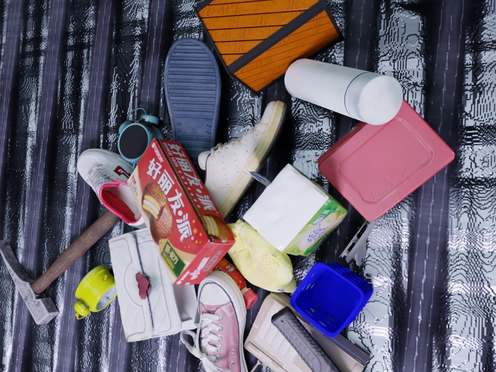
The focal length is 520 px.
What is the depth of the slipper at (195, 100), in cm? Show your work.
Opposite edges: (192, 37), (192, 161)
Real span across the view: about 22.6 cm
Span in pixels = 161 - 37 = 124 px
Distance = focal length * real span / span in pixels = 520 * 22.6 / 124 = 94.8 cm
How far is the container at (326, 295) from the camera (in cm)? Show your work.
Opposite edges: (350, 269), (310, 324)
Real span across the view: about 10.3 cm
Span in pixels = sqrt((350 - 310)^2 + (324 - 269)^2) = 68 px
Distance = focal length * real span / span in pixels = 520 * 10.3 / 68 = 78.8 cm
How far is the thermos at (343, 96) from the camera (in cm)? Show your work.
Opposite edges: (284, 78), (401, 105)
Real span across the view: about 17.9 cm
Span in pixels = sqrt((401 - 284)^2 + (105 - 78)^2) = 120 px
Distance = focal length * real span / span in pixels = 520 * 17.9 / 120 = 77.6 cm
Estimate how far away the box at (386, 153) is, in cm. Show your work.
Opposite edges: (341, 195), (428, 124)
Real span across the view: about 16.7 cm
Span in pixels = sqrt((428 - 341)^2 + (195 - 124)^2) = 112 px
Distance = focal length * real span / span in pixels = 520 * 16.7 / 112 = 77.5 cm
